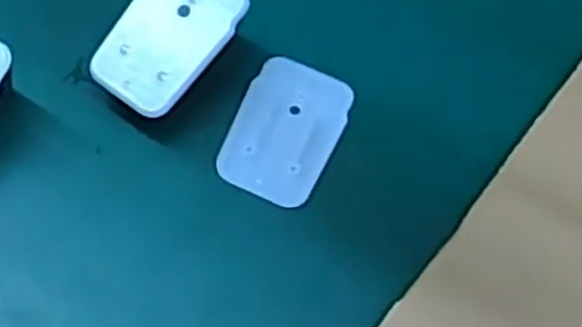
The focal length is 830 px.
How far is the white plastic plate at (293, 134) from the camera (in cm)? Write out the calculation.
Opposite edges: (315, 69), (256, 197)
Physical span ≈ 6.4 cm
Span in pixels = √((315 − 256)² + (197 − 69)²) = 141 px
Depth = focal length × physical span / span in pixels = 830 × 6.4 / 141 = 37.7 cm
